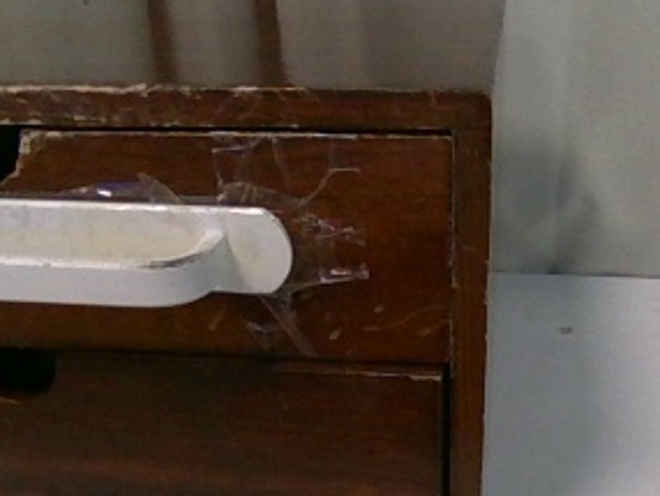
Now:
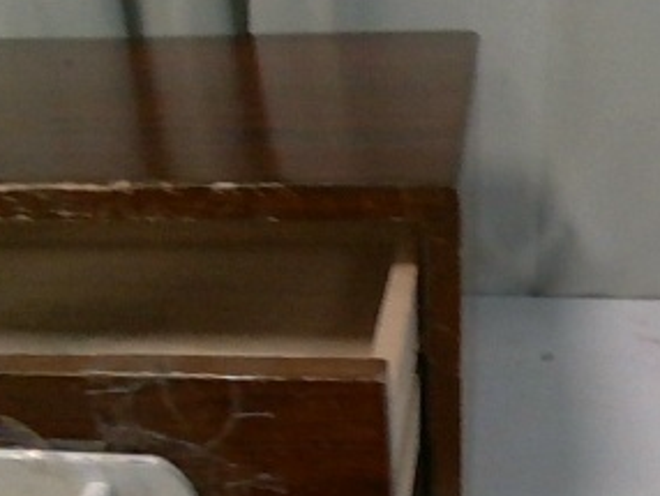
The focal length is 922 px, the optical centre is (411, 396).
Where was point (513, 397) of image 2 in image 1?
[531, 367]
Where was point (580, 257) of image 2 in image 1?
[601, 231]
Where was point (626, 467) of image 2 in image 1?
[648, 435]
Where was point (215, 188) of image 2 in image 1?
[236, 91]
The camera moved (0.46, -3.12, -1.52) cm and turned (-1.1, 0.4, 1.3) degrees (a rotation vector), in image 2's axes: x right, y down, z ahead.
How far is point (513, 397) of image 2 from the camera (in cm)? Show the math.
Same point in image 1: (531, 367)
Lens distortion: small
With the camera's turn undone = (531, 367) rotated by (1.1, -0.4, -1.3) degrees = (524, 347)
Disparity in y = 347 - 397 = -50 px
Pixels from centre = 347 - 396 = -49 px
Depth = (focal length × move down - pixels from centre × move ahead) / disparity = (922 × (-3.12) - (-49) × (-1.52)) / (-50) = (-2876.64 - 74.48) / (-50) = -2951.12 / (-50) = 59.0 cm
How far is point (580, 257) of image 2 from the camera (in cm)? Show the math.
Same point in image 1: (601, 231)
Lens distortion: small
With the camera's turn undone = (601, 231) rotated by (1.1, -0.4, -1.3) degrees = (591, 209)
Disparity in y = 209 - 257 = -48 px
Pixels from centre = 209 - 396 = -187 px
Depth = (focal length × move down - pixels from centre × move ahead) / disparity = (922 × (-3.12) - (-187) × (-1.52)) / (-48) = (-2876.64 - 284.24) / (-48) = -3160.88 / (-48) = 65.9 cm
